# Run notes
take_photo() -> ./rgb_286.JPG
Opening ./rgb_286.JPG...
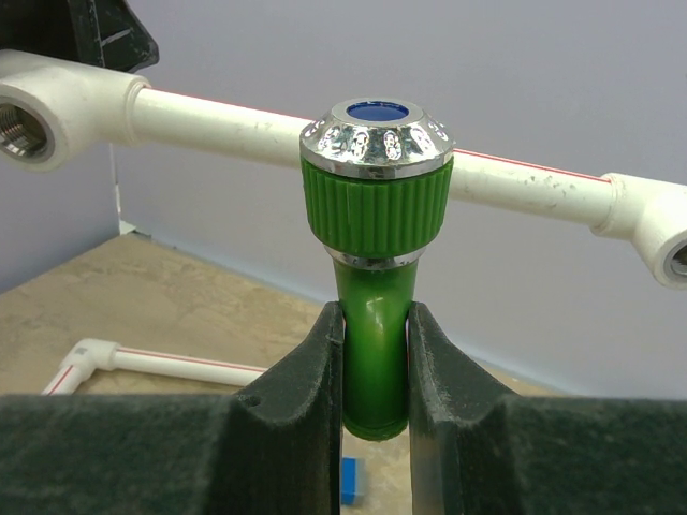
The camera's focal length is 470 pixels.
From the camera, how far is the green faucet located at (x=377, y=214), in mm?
The green faucet located at (x=377, y=214) is at a depth of 107 mm.
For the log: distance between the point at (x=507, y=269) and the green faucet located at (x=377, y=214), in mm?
The distance from the point at (x=507, y=269) to the green faucet located at (x=377, y=214) is 558 mm.
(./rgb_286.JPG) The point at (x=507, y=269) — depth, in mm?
As far as I can tell, the point at (x=507, y=269) is 621 mm from the camera.
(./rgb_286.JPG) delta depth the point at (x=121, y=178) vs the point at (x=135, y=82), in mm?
How much farther the point at (x=121, y=178) is than the point at (x=135, y=82) from the camera: 605 mm.
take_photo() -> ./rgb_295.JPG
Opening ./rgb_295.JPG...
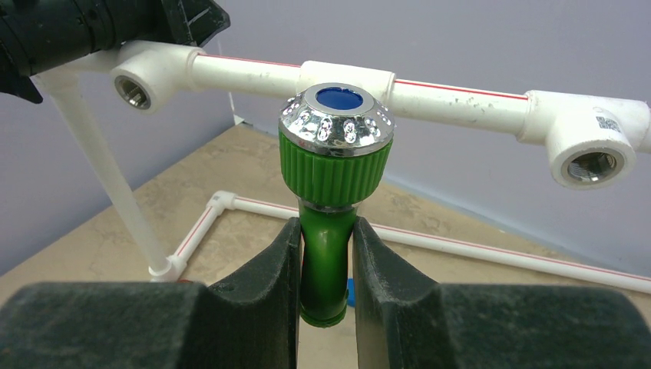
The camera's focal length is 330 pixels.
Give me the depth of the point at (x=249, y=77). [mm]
The depth at the point at (x=249, y=77) is 237 mm.
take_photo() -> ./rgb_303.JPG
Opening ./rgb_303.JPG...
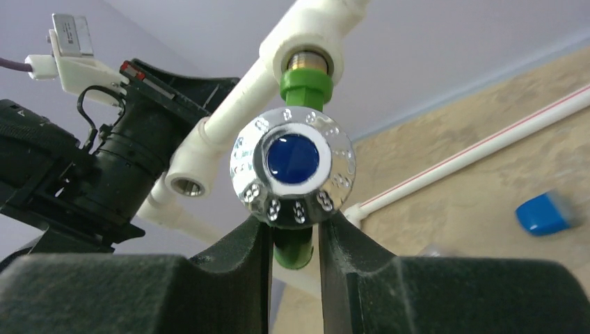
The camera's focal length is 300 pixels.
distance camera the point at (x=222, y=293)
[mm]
The camera is separated from the point at (x=222, y=293) by 50 mm.
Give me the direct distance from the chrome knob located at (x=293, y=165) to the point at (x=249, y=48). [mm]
The real-world distance between the chrome knob located at (x=293, y=165) and the point at (x=249, y=48) is approximately 640 mm.
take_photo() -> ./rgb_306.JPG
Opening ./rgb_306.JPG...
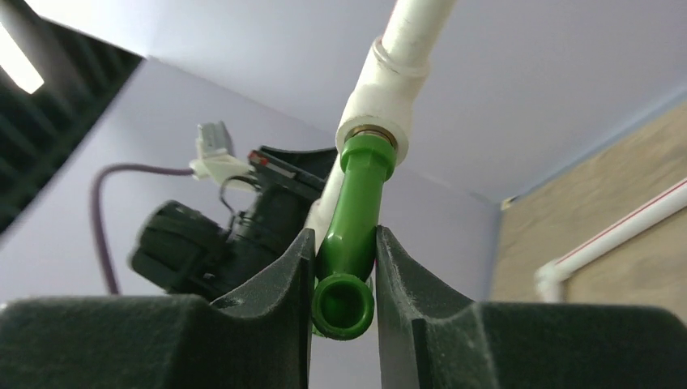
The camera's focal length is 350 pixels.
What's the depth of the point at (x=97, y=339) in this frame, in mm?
The camera sees the point at (x=97, y=339) at a depth of 32 mm.
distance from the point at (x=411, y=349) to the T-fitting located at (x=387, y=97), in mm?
From the point at (x=411, y=349) to the T-fitting located at (x=387, y=97) it is 135 mm.
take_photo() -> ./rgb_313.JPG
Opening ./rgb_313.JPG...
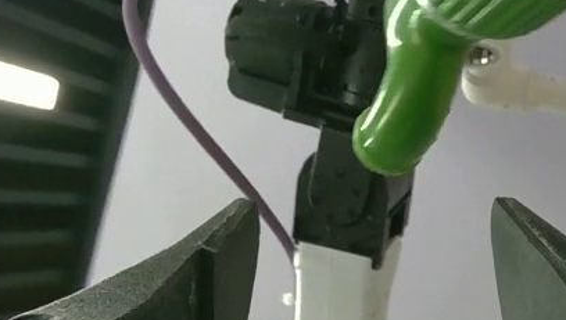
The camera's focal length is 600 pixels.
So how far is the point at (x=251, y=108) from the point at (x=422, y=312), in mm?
The vector from the point at (x=251, y=108) to the point at (x=422, y=312) has a length of 335 mm.
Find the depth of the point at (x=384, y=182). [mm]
In this image, the depth of the point at (x=384, y=182) is roughly 338 mm.
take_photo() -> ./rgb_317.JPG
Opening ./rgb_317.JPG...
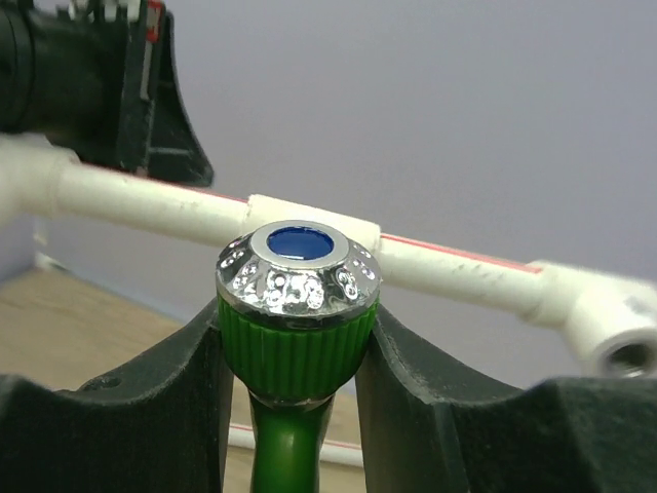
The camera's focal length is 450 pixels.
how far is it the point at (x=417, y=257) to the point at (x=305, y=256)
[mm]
The segment joining the point at (x=417, y=257) and the point at (x=305, y=256) has a length of 114 mm.
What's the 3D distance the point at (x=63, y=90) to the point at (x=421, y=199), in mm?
The point at (x=63, y=90) and the point at (x=421, y=199) sit about 454 mm from each other.
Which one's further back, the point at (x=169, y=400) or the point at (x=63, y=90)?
Depth comparison of the point at (x=169, y=400) and the point at (x=63, y=90): the farther is the point at (x=63, y=90).
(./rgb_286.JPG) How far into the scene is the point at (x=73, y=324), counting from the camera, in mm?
Along the camera's viewing axis, the point at (x=73, y=324) is 637 mm out.
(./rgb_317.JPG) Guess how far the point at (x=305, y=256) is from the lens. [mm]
Along the camera's viewing axis, the point at (x=305, y=256) is 107 mm out.
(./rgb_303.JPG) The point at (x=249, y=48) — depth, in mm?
As far as I can tell, the point at (x=249, y=48) is 662 mm from the camera.
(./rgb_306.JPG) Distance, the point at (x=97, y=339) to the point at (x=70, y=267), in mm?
distance from the point at (x=97, y=339) to the point at (x=70, y=267) is roughly 745 mm
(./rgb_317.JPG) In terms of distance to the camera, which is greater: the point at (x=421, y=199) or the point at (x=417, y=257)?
Measured from the camera, the farther of the point at (x=421, y=199) and the point at (x=417, y=257) is the point at (x=421, y=199).
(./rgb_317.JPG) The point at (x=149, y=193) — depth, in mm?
Along the camera's viewing axis, the point at (x=149, y=193) is 198 mm out.
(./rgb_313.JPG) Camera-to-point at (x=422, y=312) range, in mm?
The camera sees the point at (x=422, y=312) at a depth of 709 mm.
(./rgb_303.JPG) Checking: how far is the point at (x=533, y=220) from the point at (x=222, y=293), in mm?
The Euclidean distance from the point at (x=533, y=220) to the point at (x=222, y=293) measures 429 mm.
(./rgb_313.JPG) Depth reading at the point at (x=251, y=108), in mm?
The point at (x=251, y=108) appears at a camera distance of 798 mm.
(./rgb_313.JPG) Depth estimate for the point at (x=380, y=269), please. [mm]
The distance from the camera to the point at (x=380, y=269) comes out to 362 mm.
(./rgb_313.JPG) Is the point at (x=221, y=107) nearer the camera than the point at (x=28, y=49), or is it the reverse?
Measured from the camera, the closer of the point at (x=221, y=107) and the point at (x=28, y=49) is the point at (x=221, y=107).
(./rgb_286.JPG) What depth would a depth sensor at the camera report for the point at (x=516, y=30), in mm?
The distance between the lens and the point at (x=516, y=30) is 490 mm.
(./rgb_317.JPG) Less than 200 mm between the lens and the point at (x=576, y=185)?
nope
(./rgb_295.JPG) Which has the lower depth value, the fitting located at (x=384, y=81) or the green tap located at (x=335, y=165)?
Of the green tap located at (x=335, y=165) and the fitting located at (x=384, y=81), the one nearer the lens is the green tap.
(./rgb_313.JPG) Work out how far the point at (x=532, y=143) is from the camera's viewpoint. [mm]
The depth of the point at (x=532, y=143) is 667 mm.
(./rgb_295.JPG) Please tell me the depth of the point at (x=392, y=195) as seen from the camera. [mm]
The depth of the point at (x=392, y=195) is 703 mm.
